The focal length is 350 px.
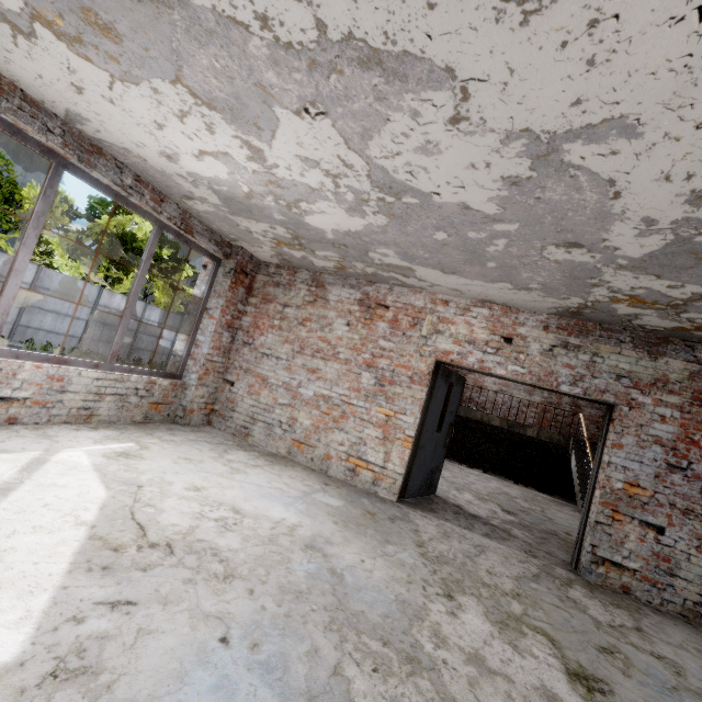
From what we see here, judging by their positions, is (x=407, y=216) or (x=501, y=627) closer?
(x=501, y=627)

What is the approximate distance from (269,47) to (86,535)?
10.8 feet

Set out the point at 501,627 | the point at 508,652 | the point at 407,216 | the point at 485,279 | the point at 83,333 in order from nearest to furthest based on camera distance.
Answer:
the point at 508,652 → the point at 501,627 → the point at 407,216 → the point at 485,279 → the point at 83,333

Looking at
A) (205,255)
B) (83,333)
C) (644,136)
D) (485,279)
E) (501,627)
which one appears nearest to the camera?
(644,136)

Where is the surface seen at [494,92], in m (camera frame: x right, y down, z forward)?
(0.77, -1.40, 1.90)

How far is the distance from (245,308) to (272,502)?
3.84 m

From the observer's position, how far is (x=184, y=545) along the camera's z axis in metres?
2.57

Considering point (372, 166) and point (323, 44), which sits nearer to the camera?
point (323, 44)

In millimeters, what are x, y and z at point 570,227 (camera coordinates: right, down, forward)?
(1793, -1006, 2861)

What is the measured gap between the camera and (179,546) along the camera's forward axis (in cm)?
254

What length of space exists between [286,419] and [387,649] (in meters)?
4.05

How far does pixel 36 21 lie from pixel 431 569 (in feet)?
17.3

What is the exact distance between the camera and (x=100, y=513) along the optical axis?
266cm

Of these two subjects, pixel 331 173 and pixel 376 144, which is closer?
pixel 376 144

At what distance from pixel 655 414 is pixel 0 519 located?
6448mm

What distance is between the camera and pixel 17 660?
1.45 metres

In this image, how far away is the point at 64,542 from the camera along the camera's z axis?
7.32ft

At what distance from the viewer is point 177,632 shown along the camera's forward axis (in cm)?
181

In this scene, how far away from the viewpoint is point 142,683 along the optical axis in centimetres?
150

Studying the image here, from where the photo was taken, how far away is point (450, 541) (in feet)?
13.9

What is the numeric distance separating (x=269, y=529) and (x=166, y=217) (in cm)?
425

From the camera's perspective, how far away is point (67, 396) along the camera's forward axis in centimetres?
423

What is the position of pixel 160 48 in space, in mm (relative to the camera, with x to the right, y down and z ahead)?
(-1234, -1959, 2275)
